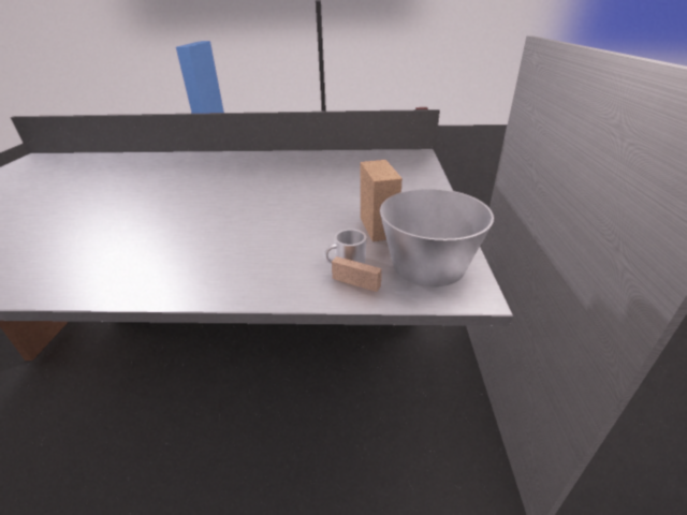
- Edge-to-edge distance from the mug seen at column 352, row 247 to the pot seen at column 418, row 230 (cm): 4.2 cm
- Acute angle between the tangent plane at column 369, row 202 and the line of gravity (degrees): 0°
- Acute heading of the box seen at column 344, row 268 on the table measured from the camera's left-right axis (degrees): 27°
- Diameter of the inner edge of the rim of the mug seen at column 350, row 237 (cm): 6.0 cm
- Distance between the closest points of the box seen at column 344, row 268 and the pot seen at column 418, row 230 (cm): 4.2 cm
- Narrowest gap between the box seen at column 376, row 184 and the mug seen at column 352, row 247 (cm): 6.4 cm
